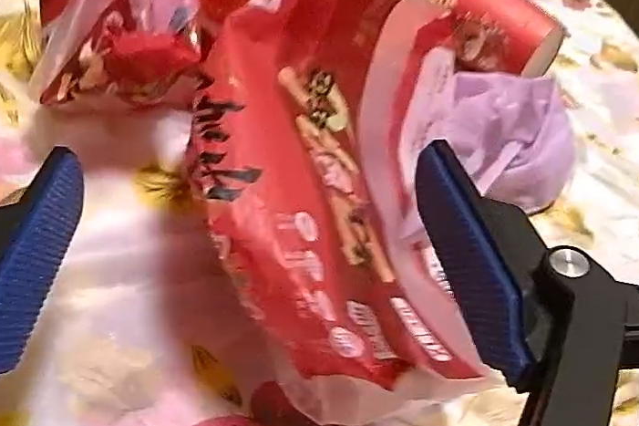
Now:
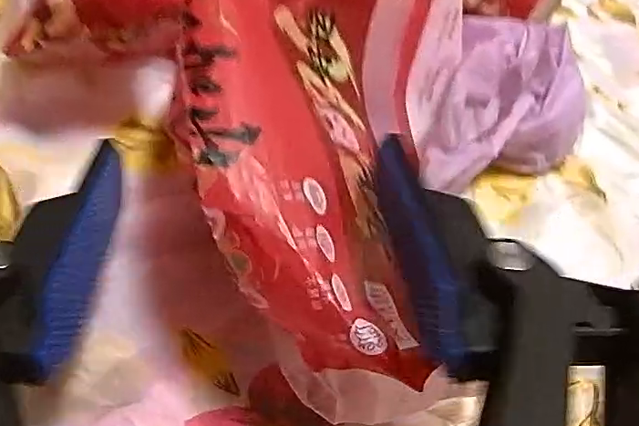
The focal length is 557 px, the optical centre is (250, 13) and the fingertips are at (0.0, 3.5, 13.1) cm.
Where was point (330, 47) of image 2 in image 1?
[328, 102]
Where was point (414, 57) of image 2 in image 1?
[406, 110]
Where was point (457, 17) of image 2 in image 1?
[448, 74]
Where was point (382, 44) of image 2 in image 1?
[377, 99]
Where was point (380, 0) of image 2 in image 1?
[375, 60]
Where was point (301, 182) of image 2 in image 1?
[294, 215]
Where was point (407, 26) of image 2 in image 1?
[400, 83]
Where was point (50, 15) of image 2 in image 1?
[81, 71]
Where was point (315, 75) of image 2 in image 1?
[314, 126]
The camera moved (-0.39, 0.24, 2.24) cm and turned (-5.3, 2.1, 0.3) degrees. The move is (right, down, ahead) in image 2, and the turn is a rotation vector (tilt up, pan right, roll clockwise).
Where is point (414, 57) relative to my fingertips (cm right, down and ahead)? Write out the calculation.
Match in image 1: (406, 110)
Lens distortion: small
With the camera's turn undone = (406, 110) rotated by (5.3, -2.1, -0.3) degrees = (383, 56)
Disparity in x = 383 - 414 = -31 px
Pixels from centre = 383 - 250 = 133 px
Depth = (focal length · move right - pixels from centre · move ahead) / disparity = (557 · (-0.39) - 133 · 2.24) / (-31) = (-217.23 - 297.92) / (-31) = -515.15 / (-31) = 16.6 cm
Right of the camera = (x - centre x) · depth / focal length = (414 - 250) · 16.6 / 557 = 4.9 cm
Down from the camera = (y - centre y) · depth / focal length = (57 - 13) · 16.6 / 557 = 1.3 cm
Offset = (right, down, depth) - fingertips = (4.9, 1.3, 16.6) - (0.0, 3.5, 13.1) = (4.9, -2.2, 3.5) cm
Between the fingers? no
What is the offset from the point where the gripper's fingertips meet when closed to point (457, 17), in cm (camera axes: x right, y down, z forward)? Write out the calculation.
Match in image 1: (448, 74)
Lens distortion: small
With the camera's turn undone = (448, 74) rotated by (5.3, -2.1, -0.3) degrees = (424, 21)
Disparity in x = 424 - 457 = -33 px
Pixels from centre = 424 - 250 = 174 px
Depth = (focal length · move right - pixels from centre · move ahead) / disparity = (557 · (-0.39) - 174 · 2.24) / (-33) = (-217.23 - 389.76) / (-33) = -606.99 / (-33) = 18.4 cm
Right of the camera ≈ 7.2 cm
Down from the camera ≈ 0.2 cm
Offset = (right, down, depth) - fingertips = (7.2, 0.2, 18.4) - (0.0, 3.5, 13.1) = (7.2, -3.3, 5.3) cm
Between the fingers? no
